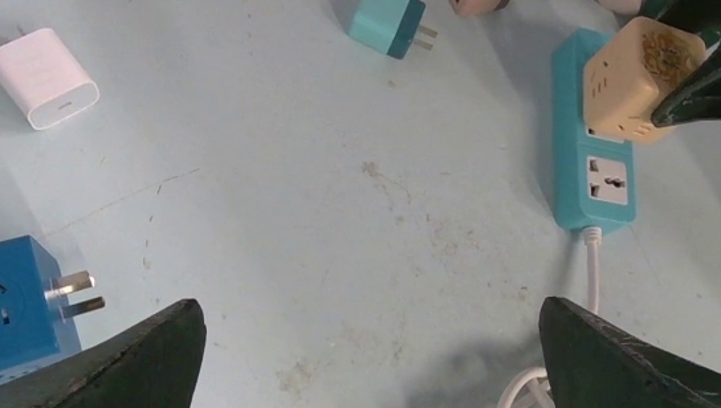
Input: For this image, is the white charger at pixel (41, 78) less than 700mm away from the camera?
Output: Yes.
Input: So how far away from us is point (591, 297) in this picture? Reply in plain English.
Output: Somewhere near 402mm.
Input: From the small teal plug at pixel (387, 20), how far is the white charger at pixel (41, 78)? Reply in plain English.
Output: Looks like 221mm.
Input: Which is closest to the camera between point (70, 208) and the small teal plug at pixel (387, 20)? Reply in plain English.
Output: Point (70, 208) is the nearer one.
